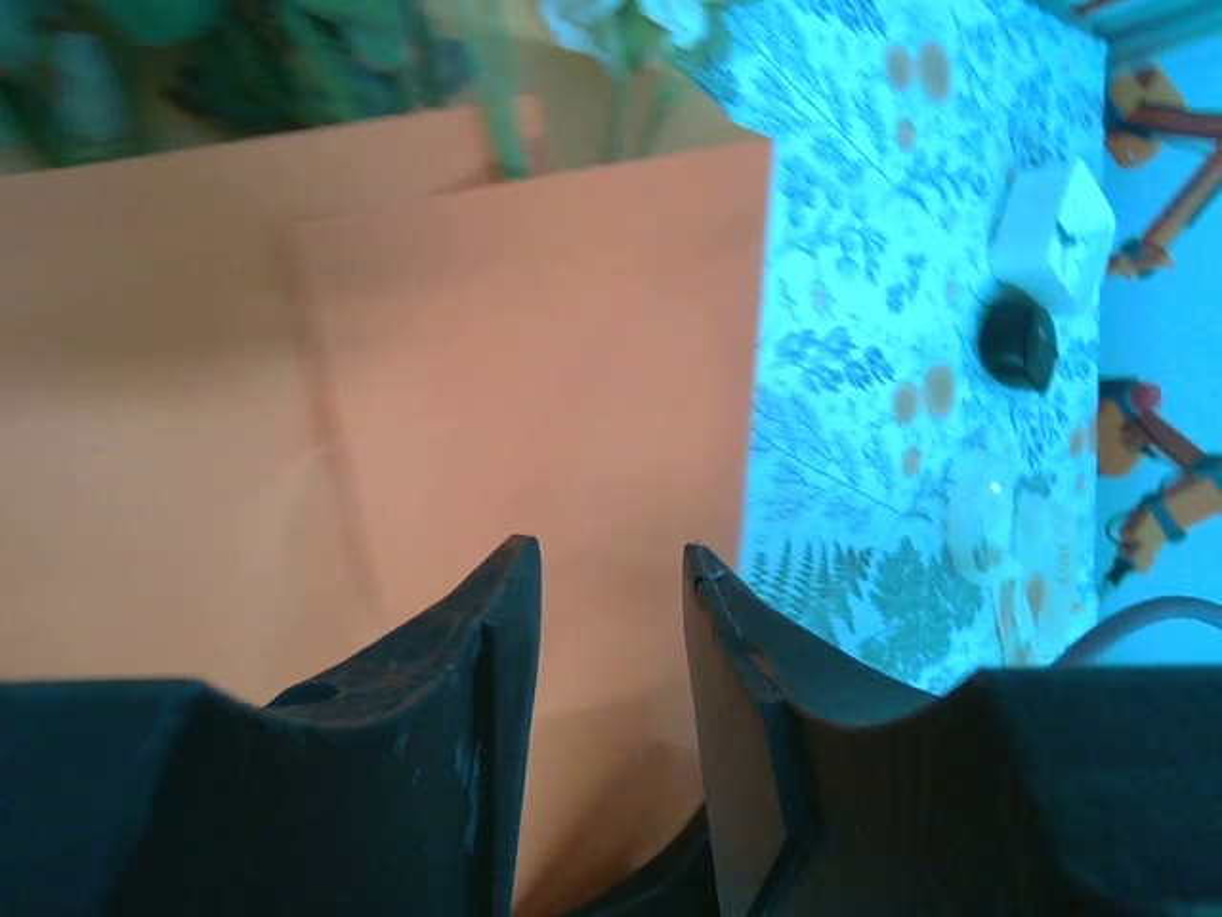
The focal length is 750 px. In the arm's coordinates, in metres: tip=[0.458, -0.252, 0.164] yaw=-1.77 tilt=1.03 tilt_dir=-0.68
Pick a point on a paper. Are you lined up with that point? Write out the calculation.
Paper: pixel (537, 348)
Where the gripper would land if it went straight down: (416, 521)
Error right in the image ≈ 0.041 m
Error up in the image ≈ 0.055 m
Image right, in the arm's axes = (cos(yaw), sin(yaw)) = (cos(-1.77), sin(-1.77)) = (-0.198, -0.980)
Image up, in the arm's axes = (-sin(yaw), cos(yaw)) = (0.980, -0.198)
Move = error right · image right + error up · image up = 0.041 · (-0.198, -0.980) + 0.055 · (0.980, -0.198) = (0.046, -0.051) m
Target = tip + move = (0.458, -0.252) + (0.046, -0.051) = (0.504, -0.303) m
Length of the move = √(0.046² + (-0.051)²) = 0.069 m
Lined up (within 0.02 m)? 0.069 ≥ 0.02, so no
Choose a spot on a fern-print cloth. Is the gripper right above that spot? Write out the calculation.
Fern-print cloth: pixel (892, 167)
Where the gripper would land if it went straight down: (416, 521)
Error right in the image ≈ 0.320 m
Error up in the image ≈ 0.196 m
Image right, in the arm's axes = (cos(yaw), sin(yaw)) = (cos(-1.77), sin(-1.77)) = (-0.198, -0.980)
Image up, in the arm's axes = (-sin(yaw), cos(yaw)) = (0.980, -0.198)
Move = error right · image right + error up · image up = 0.320 · (-0.198, -0.980) + 0.196 · (0.980, -0.198) = (0.129, -0.352) m
Target = tip + move = (0.458, -0.252) + (0.129, -0.352) = (0.587, -0.604) m
Length of the move = √(0.129² + (-0.352)²) = 0.375 m
Lined up (within 0.02 m)? 0.375 ≥ 0.02, so no
